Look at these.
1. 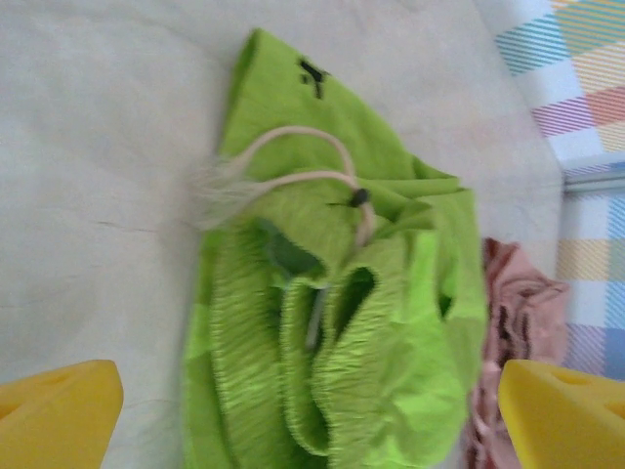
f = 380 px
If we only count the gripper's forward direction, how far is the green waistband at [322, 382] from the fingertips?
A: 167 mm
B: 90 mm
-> B: 90 mm
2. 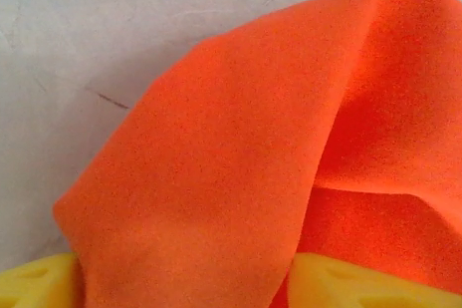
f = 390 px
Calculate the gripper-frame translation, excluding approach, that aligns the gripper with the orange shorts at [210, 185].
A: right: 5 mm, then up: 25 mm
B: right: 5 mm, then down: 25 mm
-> A: right: 5 mm, then up: 25 mm
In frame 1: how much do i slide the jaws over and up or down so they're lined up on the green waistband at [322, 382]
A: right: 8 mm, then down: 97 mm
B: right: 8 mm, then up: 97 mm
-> A: right: 8 mm, then down: 97 mm
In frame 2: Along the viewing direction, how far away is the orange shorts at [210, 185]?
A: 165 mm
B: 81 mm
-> B: 81 mm
